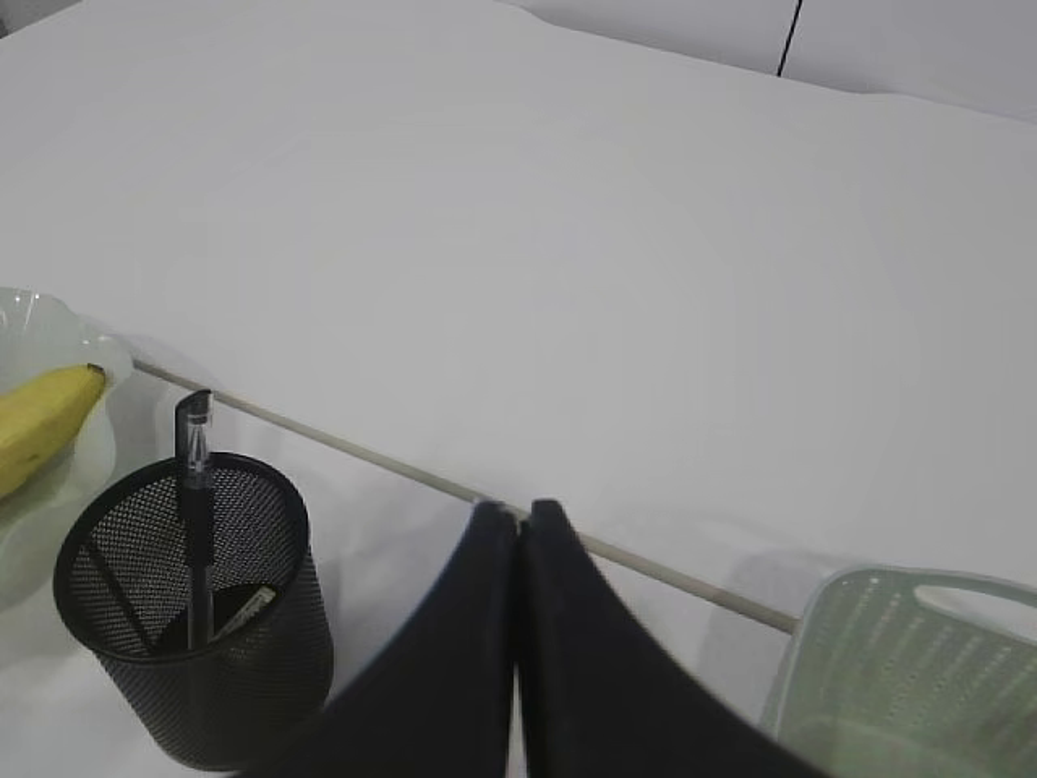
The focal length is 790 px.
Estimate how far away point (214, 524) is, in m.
0.304
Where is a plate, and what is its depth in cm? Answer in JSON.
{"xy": [33, 315], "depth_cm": 43.8}
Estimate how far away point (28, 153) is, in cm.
63.7
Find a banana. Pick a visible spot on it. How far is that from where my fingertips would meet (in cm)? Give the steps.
Where the fingertips would meet: at (513, 524), depth: about 12.1 cm
Banana: at (42, 425), depth: about 38.9 cm
Forward = object depth - fingertip depth = 38.9 - 12.1 = 26.8 cm
Right of the fingertips: about -23.1 cm
Down from the fingertips: about 0.7 cm
Total distance = sqrt(forward^2 + right^2 + down^2) = sqrt(26.8^2 + (-23.1)^2 + 0.7^2) = 35.4 cm
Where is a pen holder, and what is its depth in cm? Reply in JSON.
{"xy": [192, 608], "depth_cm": 30.7}
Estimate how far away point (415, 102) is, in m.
0.723
